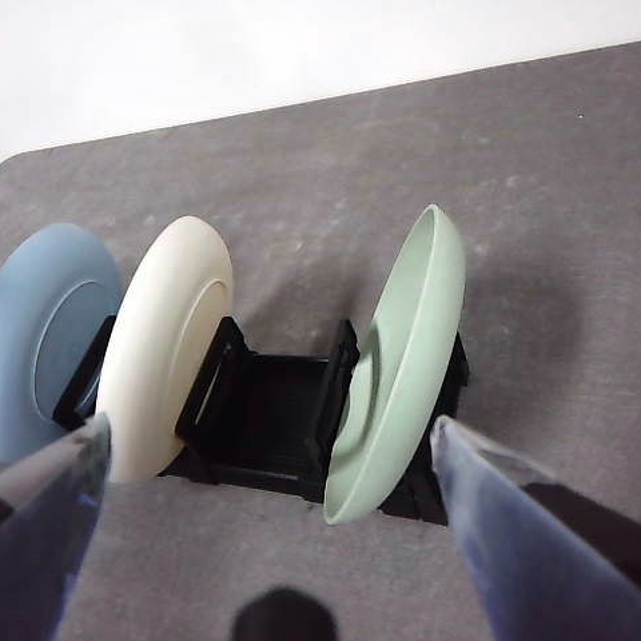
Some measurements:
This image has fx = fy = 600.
A person stands in front of the camera, facing it. Which of their hands, left or right, is farther from the blue plate near (x=19, y=335)? Answer: left
Would the centre of the photo get closer to the blue plate near (x=19, y=335) if the blue plate near (x=19, y=335) were nudged slightly rightward? Answer: yes
